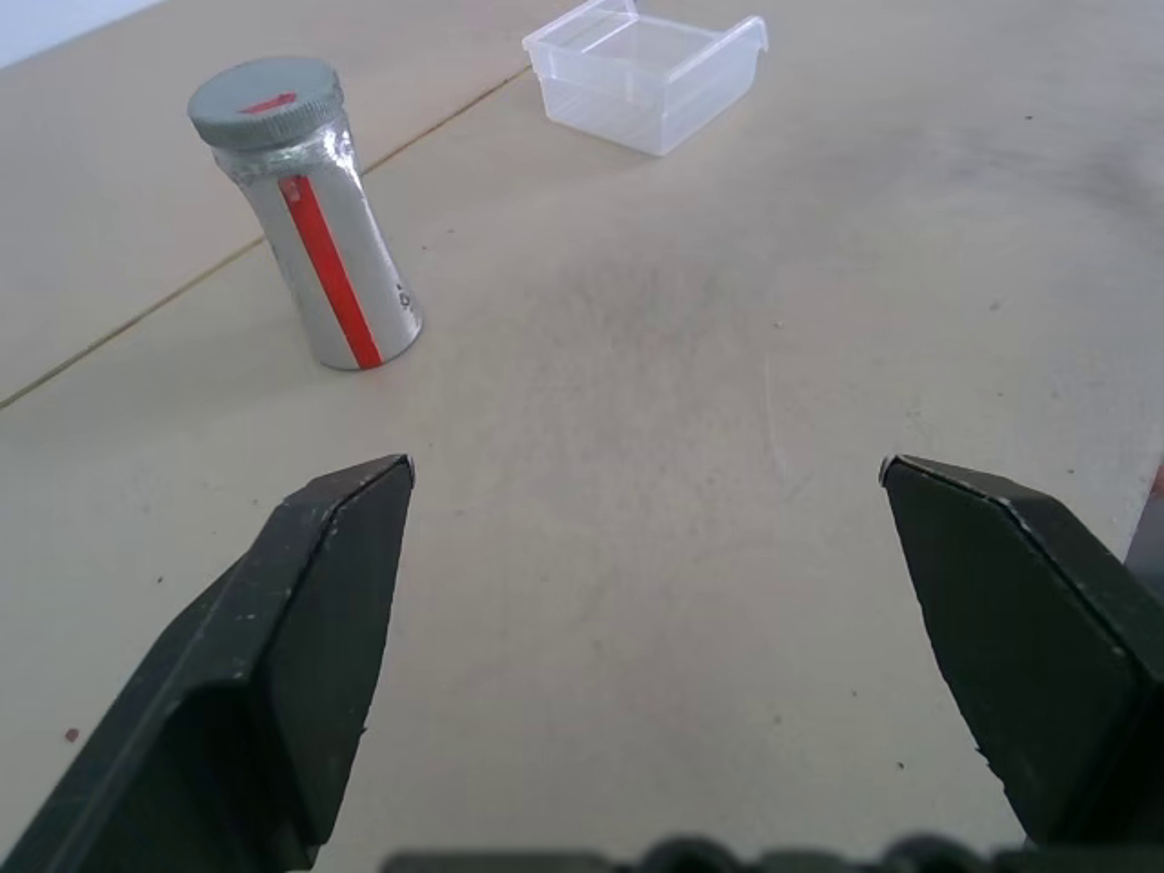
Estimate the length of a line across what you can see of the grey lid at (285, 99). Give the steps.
True span ≈ 4.7 cm
Edge pixels: (191, 118), (340, 88)
Span in pixels = √((340 - 191)² + (118 - 88)²) = 152 px
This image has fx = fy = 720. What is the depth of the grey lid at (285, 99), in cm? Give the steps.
Distance from the camera = focal length × true span / span in pixels = 720 × 4.7 / 152 = 22.3 cm
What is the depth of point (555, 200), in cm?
35.3
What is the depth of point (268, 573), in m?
0.067
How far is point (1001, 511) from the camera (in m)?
0.076
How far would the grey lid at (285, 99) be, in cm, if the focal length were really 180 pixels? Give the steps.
Distance from the camera = focal length × true span / span in pixels = 180 × 4.7 / 152 = 5.6 cm
